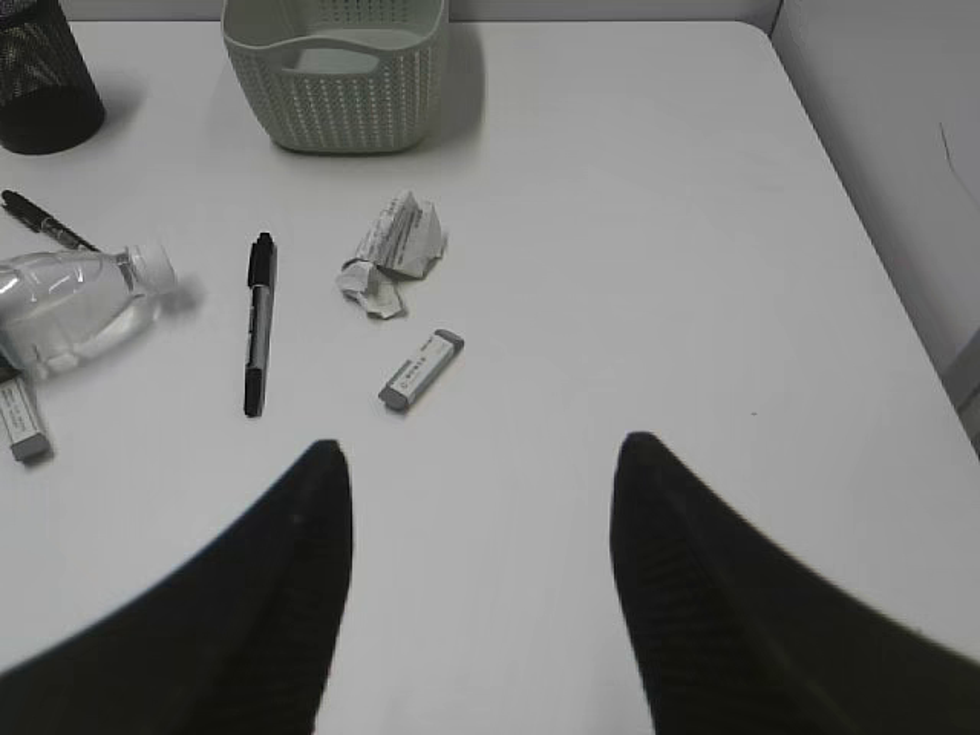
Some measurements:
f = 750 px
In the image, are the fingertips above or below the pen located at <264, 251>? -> In the image, the fingertips are below the pen located at <264, 251>.
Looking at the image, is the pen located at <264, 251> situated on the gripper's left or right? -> That's left.
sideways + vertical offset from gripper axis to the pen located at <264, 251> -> The gripper should go 134 mm to the left and 74 mm down.
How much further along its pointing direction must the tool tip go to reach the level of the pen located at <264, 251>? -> That'd be 360 mm.
